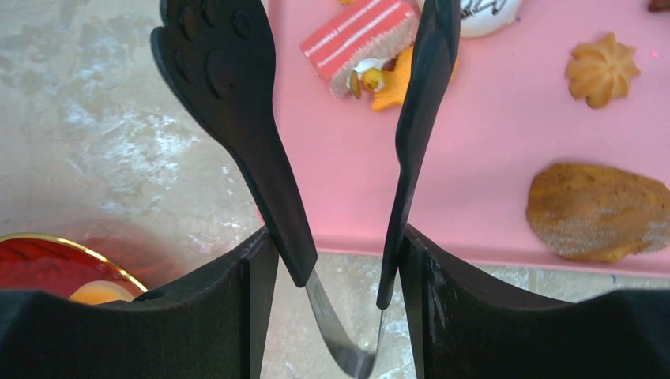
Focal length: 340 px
camera to the spot at pixel (151, 280) distance pls
In cm, please. No need to be exact.
Answer:
Approx. 25 cm.
How far is the spot at pixel (425, 339) from where the picture was taken? In cm, please. No need to be exact.
Answer:
Approx. 10 cm.
Give the depth of the spot at pixel (76, 103) relative to the camera. In cm, please. No need to be exact.
Answer:
Approx. 25 cm.
Could you estimate how far the spot at pixel (172, 116) is from the camera? In cm, please. No need to be exact.
Answer:
Approx. 25 cm.
Range to the spot at pixel (70, 236)? In cm, please. No need to be exact.
Answer:
Approx. 25 cm.
What's the depth of the spot at pixel (479, 195) in this frame? In cm, please. No need to be exact.
Answer:
Approx. 23 cm.
How far off is the spot at pixel (442, 125) from whoever took this picture? In cm, please. No need to be exact.
Answer:
Approx. 23 cm.
